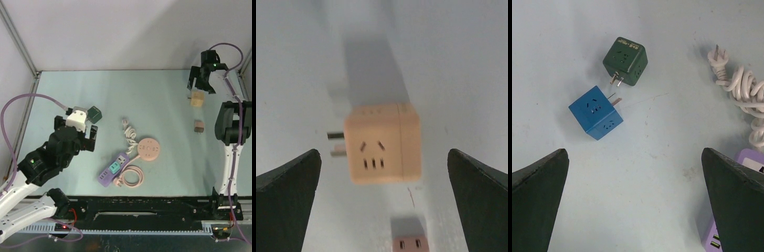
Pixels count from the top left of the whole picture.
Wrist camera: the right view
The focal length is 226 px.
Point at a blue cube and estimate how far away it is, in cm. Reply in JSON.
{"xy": [595, 113], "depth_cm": 35.2}
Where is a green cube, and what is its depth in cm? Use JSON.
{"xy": [625, 60], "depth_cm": 37.3}
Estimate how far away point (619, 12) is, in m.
0.475
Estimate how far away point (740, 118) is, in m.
0.374
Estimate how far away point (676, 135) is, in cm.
38.2
